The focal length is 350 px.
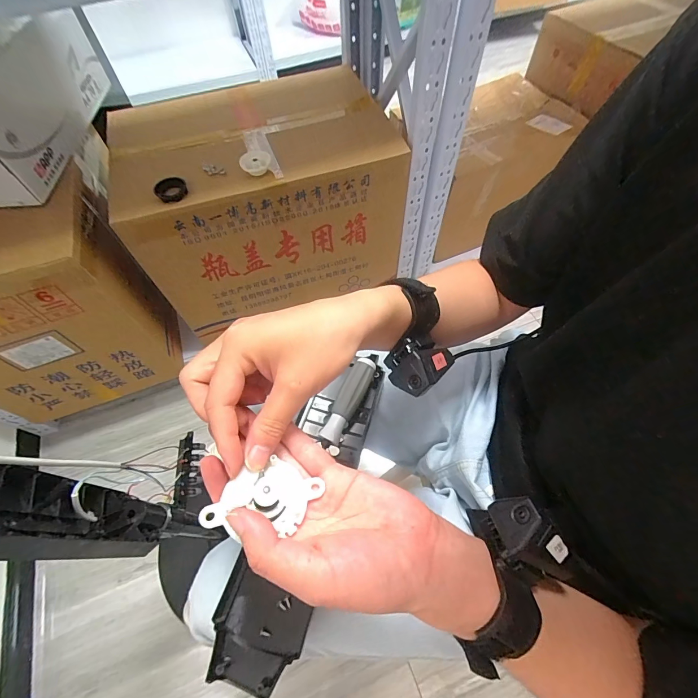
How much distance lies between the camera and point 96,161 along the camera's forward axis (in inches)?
35.34

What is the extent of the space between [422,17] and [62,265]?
0.707 m

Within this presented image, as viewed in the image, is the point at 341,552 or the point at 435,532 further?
the point at 435,532

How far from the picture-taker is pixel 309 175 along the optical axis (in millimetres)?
666

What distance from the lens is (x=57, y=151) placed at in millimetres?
739

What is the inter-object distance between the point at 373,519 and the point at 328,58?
9.210 feet

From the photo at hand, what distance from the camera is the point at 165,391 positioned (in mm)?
1154

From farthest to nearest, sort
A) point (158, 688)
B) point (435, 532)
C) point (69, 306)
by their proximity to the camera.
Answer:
point (158, 688) → point (69, 306) → point (435, 532)

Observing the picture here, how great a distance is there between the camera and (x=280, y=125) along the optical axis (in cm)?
76.5

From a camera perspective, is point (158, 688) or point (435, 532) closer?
point (435, 532)

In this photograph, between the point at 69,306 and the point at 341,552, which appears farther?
the point at 69,306

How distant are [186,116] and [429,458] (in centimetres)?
98.6

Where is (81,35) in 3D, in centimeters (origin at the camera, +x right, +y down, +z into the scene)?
(-64.6, -75.4, 85.4)

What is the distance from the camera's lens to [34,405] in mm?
892

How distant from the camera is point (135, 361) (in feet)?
2.943

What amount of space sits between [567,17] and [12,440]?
189.0 cm

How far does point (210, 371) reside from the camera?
0.225m

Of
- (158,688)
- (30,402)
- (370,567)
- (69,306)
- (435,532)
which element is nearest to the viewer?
(370,567)

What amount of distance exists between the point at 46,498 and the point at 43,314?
0.478 meters

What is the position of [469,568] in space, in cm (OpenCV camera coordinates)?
(7.1, 12.9, 20.9)

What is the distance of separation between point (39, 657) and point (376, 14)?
1.604 m

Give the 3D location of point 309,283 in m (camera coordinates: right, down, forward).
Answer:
(-0.105, -0.174, 0.935)

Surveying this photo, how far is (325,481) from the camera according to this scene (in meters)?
0.227
